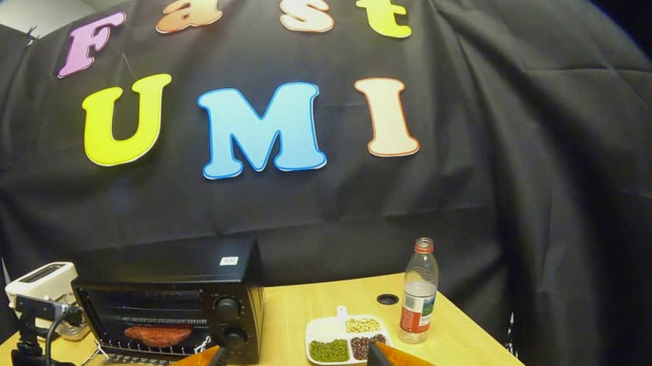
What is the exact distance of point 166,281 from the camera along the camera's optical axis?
343 mm

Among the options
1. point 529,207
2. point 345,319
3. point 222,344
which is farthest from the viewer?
point 529,207

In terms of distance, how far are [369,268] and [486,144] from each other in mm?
635

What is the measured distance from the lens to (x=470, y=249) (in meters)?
0.817

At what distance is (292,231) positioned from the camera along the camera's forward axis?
0.764m

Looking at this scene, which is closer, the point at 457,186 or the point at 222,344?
the point at 222,344

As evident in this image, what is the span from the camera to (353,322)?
0.486m

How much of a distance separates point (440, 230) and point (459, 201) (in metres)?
0.130

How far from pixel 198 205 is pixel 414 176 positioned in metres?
0.637

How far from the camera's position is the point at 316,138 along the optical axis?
30.97 inches

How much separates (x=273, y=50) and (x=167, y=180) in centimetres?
55.9

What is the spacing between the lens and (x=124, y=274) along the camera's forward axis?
0.362 meters

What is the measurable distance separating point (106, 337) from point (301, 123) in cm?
75.9

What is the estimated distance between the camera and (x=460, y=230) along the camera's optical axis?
819 millimetres

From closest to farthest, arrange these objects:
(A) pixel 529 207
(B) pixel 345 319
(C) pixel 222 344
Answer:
(C) pixel 222 344 → (B) pixel 345 319 → (A) pixel 529 207

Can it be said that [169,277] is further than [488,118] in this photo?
No

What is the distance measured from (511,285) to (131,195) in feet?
4.290

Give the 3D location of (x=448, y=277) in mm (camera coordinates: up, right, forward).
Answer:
(-324, 408, 795)

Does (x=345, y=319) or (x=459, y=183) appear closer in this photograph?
(x=345, y=319)

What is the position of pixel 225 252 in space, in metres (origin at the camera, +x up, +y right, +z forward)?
(-0.149, -0.194, 0.499)

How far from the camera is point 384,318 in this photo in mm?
516

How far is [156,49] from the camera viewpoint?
0.726 metres

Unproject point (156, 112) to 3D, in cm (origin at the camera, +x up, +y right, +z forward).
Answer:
(27.1, -49.9, 71.9)
